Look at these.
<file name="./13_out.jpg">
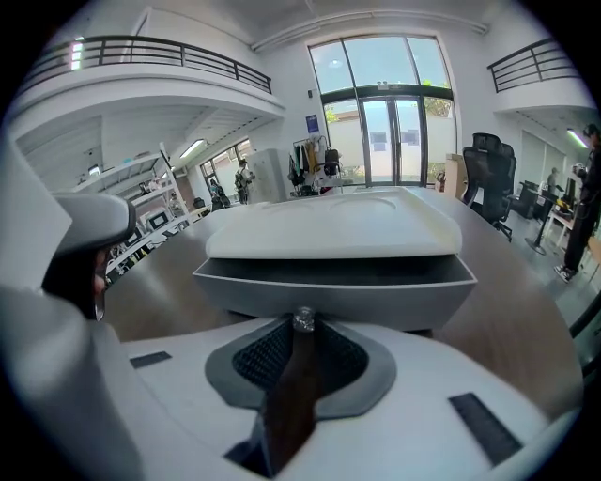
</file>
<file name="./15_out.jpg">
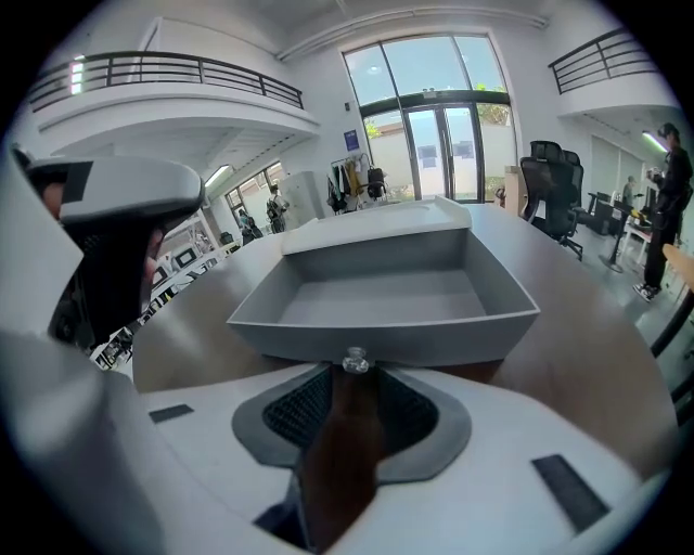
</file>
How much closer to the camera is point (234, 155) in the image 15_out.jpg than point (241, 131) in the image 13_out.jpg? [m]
0.7 m
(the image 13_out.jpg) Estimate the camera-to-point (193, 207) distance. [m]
Roughly 5.4 m
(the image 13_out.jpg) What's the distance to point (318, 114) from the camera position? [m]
Roughly 2.9 m
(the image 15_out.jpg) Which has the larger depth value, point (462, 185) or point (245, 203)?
Point (245, 203)
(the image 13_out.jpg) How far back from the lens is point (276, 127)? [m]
Roughly 3.4 m
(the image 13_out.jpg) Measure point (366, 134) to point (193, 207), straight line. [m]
Roughly 7.2 m
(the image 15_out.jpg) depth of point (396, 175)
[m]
Roughly 3.6 m
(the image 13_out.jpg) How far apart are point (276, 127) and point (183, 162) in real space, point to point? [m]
Roughly 4.6 m
